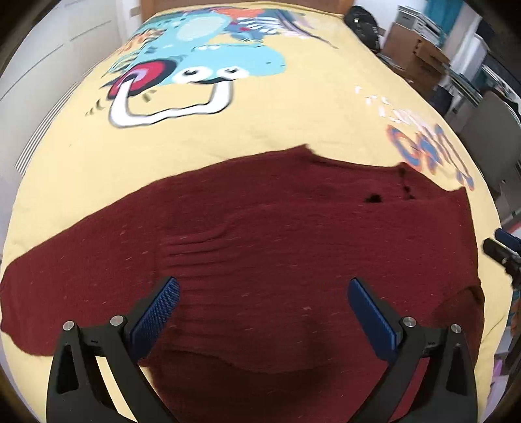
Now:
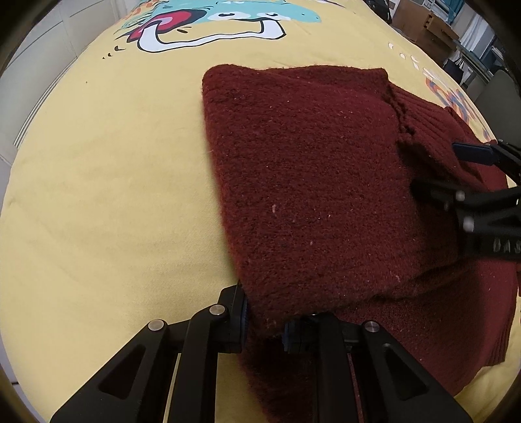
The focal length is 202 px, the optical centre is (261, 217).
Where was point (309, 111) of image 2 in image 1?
[199, 224]
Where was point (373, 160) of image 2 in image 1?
[249, 269]
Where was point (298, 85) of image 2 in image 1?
[199, 193]
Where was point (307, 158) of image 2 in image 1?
[186, 271]
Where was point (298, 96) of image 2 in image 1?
[195, 207]
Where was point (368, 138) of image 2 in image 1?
[251, 245]
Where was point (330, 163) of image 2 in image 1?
[203, 275]
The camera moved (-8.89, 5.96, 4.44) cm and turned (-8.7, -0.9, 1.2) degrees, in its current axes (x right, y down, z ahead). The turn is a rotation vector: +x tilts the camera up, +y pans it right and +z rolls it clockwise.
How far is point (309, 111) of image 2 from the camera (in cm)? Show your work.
Same point in image 1: (199, 224)
Lens distortion: too large to triangulate
Estimated depth ≈ 13.1 cm
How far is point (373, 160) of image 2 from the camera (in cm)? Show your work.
Same point in image 1: (249, 269)
Lens distortion: too large to triangulate
Estimated depth ≈ 12.7 cm
